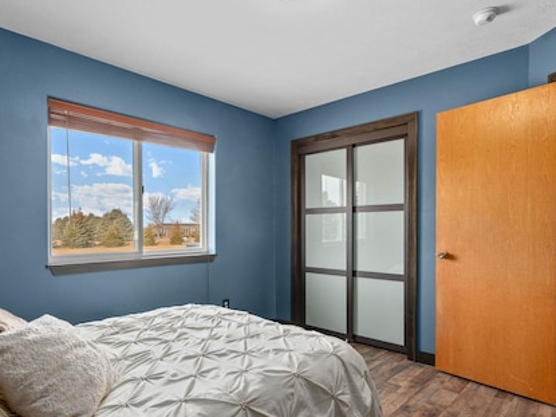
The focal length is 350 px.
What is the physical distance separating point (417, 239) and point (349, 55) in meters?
1.66

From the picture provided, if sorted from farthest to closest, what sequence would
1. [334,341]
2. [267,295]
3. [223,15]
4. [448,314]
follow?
1. [267,295]
2. [448,314]
3. [223,15]
4. [334,341]

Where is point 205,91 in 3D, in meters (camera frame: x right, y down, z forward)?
(-0.72, -1.12, 3.51)

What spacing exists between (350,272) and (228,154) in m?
1.80

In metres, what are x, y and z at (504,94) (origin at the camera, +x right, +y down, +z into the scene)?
(1.73, -0.86, 2.88)

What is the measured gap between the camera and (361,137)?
3.70 meters

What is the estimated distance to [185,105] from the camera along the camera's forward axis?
11.2 ft

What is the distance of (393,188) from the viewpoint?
3485mm

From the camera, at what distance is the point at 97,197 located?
2811 mm

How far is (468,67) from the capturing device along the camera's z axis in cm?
305

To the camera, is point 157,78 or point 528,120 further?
point 157,78

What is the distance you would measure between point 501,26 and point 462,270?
5.62 ft

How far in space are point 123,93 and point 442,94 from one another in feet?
8.84

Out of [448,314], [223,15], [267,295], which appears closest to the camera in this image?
[223,15]

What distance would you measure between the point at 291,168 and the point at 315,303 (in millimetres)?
1600

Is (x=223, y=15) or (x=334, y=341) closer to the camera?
(x=334, y=341)

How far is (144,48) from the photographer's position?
2.67 metres

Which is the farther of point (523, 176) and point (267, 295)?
point (267, 295)

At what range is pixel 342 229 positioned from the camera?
3824mm

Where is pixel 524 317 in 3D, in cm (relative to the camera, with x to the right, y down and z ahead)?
(171, 77, 249)

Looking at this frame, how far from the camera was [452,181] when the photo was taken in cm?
292

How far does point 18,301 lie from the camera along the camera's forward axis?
228 centimetres

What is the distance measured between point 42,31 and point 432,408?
11.8ft
